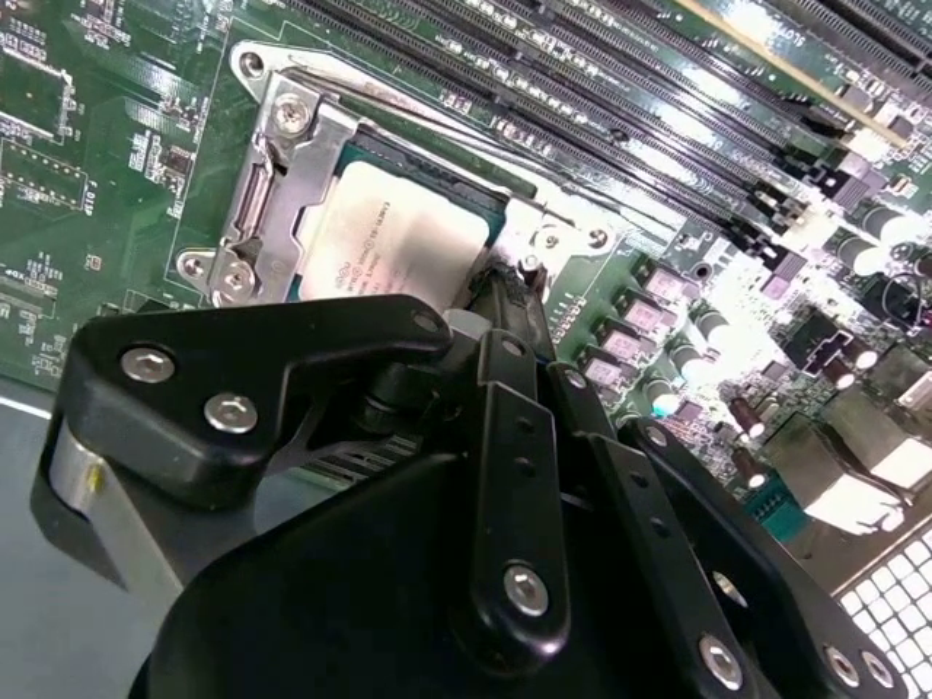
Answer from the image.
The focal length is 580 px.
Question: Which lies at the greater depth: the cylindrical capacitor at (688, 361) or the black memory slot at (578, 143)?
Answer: the cylindrical capacitor

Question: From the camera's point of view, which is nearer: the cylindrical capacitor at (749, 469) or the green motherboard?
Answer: the green motherboard

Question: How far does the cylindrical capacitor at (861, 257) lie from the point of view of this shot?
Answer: about 14.9 cm

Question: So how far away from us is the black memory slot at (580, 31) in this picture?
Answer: about 12.7 cm

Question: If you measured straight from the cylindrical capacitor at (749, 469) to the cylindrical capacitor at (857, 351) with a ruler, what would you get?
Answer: about 5.0 cm

